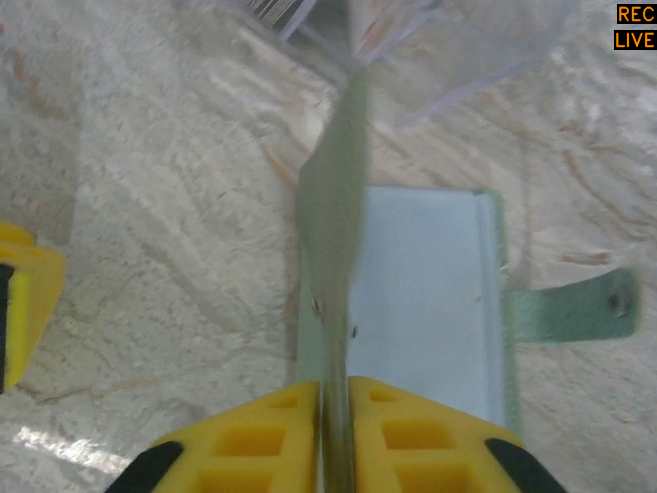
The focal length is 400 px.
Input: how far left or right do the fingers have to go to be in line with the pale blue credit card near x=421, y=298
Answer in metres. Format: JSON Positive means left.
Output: {"left_m": -0.035}
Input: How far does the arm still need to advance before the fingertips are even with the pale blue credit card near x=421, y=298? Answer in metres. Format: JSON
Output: {"estimate_m": 0.065}
